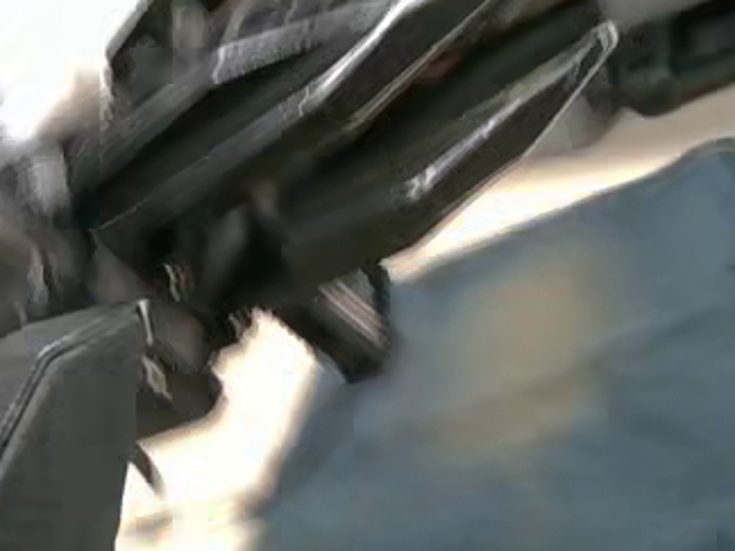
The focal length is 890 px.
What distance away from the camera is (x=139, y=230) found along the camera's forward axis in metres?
0.13

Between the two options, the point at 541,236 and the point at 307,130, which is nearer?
the point at 307,130

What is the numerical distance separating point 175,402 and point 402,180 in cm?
5.8

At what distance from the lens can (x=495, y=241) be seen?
0.52 m

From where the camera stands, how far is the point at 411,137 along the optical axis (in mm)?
117

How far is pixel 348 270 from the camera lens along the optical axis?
0.401ft

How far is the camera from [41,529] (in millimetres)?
70

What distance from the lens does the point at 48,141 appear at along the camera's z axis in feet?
0.46

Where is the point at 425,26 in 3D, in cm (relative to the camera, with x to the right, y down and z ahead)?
(0.7, -2.9, 10.7)

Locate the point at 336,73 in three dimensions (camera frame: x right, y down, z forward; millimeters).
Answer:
(-4, -25, 111)

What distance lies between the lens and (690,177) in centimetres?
46.3

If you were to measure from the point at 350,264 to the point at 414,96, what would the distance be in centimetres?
2.3

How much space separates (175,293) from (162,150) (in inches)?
0.88

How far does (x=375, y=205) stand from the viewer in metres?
0.11

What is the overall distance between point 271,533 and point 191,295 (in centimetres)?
31.9

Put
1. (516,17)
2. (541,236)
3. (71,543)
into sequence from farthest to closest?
(541,236) → (516,17) → (71,543)

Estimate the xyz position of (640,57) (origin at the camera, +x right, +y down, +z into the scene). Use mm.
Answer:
(165, -131, 547)

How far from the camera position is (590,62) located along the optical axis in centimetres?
11.3

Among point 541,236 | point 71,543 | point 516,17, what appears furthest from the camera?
point 541,236

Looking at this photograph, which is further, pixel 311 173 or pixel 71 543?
pixel 311 173

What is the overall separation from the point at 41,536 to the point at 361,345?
71mm

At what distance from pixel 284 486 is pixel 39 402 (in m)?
0.39

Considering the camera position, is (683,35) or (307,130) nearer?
(307,130)
